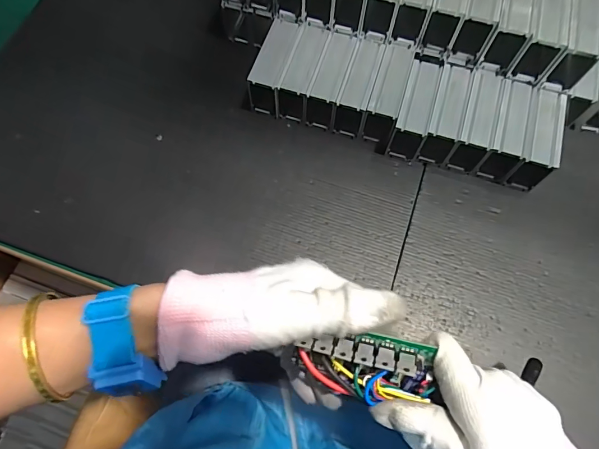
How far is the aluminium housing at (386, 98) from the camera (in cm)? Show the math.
Opposite edges: (401, 45), (374, 141)
Physical size ≈ 10.5 cm
Apparent size = sqrt((401 - 374)^2 + (141 - 45)^2) = 100 px
Focal length ≈ 410 px
Distance = focal length * physical size / apparent size = 410 * 10.5 / 100 = 43.0 cm
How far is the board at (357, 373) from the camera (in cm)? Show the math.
Opposite edges: (291, 359), (436, 353)
Physical size ≈ 8.3 cm
Apparent size = sqrt((436 - 291)^2 + (359 - 353)^2) = 145 px
Distance = focal length * physical size / apparent size = 410 * 8.3 / 145 = 23.5 cm
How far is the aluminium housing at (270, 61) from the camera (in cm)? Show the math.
Opposite edges: (284, 20), (256, 110)
Physical size ≈ 10.1 cm
Apparent size = sqrt((284 - 256)^2 + (110 - 20)^2) = 94 px
Distance = focal length * physical size / apparent size = 410 * 10.1 / 94 = 44.1 cm
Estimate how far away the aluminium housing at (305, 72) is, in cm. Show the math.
Opposite edges: (315, 26), (284, 116)
Physical size ≈ 10.1 cm
Apparent size = sqrt((315 - 284)^2 + (116 - 26)^2) = 95 px
Distance = focal length * physical size / apparent size = 410 * 10.1 / 95 = 43.6 cm
